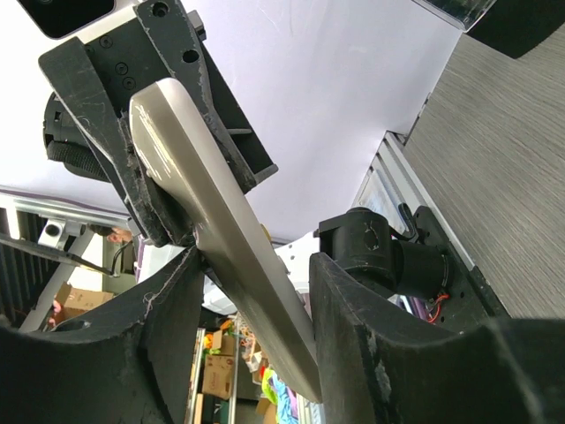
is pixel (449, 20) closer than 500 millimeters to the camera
Yes

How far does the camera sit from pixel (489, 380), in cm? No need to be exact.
4

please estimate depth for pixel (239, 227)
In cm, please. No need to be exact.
11

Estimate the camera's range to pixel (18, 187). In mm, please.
687

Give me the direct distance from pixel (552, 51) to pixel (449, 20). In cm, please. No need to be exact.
10

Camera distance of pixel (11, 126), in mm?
616

